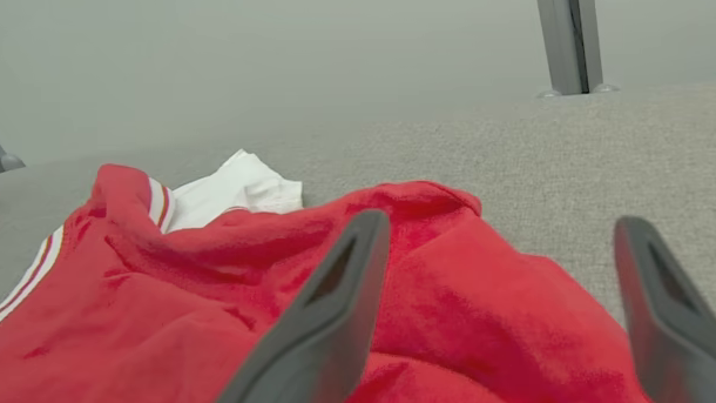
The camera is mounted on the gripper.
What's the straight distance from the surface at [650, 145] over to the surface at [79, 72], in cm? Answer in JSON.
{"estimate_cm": 89}
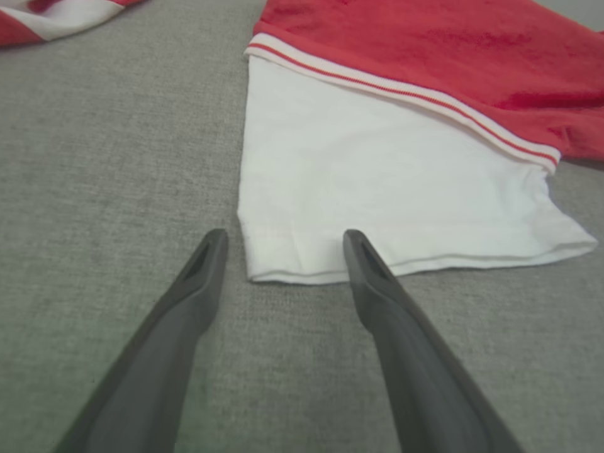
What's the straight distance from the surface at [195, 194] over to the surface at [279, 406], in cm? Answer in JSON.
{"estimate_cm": 7}
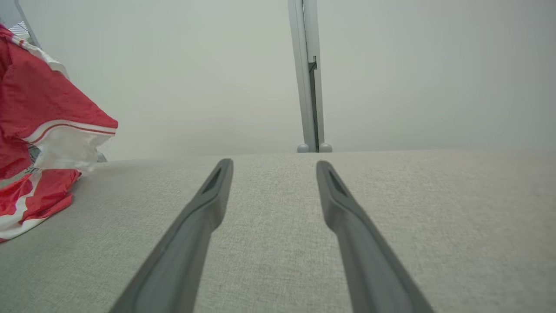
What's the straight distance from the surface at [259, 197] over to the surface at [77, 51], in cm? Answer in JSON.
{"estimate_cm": 91}
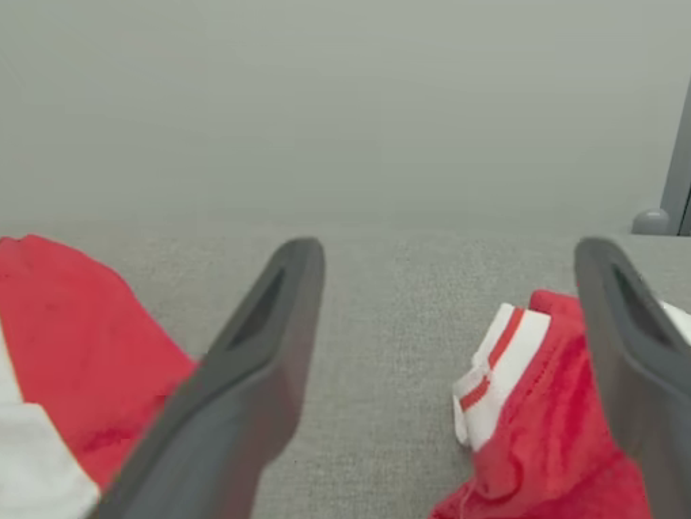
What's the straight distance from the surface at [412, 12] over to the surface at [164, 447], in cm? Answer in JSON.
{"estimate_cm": 58}
